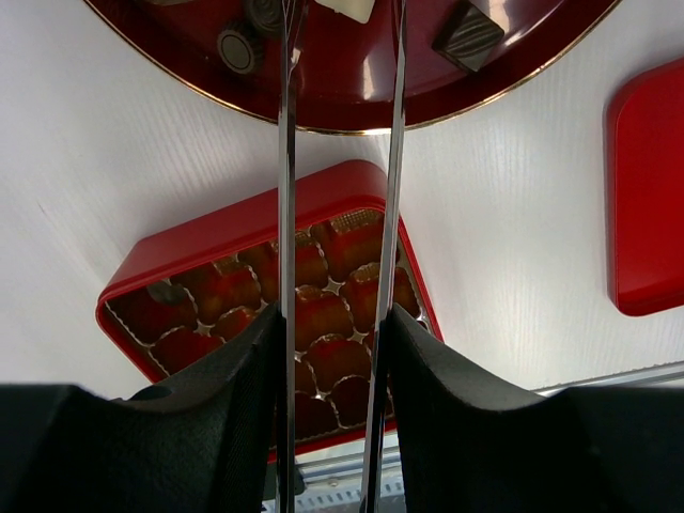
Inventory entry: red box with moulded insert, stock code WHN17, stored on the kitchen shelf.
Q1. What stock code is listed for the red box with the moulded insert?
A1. The listed stock code is WHN17.

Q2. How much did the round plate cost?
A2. The photo can't show what the round plate cost.

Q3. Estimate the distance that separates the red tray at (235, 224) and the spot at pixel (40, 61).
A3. Approx. 13.0 cm

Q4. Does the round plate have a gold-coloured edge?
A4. Yes, the round plate has a thin gold-coloured edge.

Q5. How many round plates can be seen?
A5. There is one round plate in view.

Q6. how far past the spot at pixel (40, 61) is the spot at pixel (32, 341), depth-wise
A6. Approx. 10.6 cm

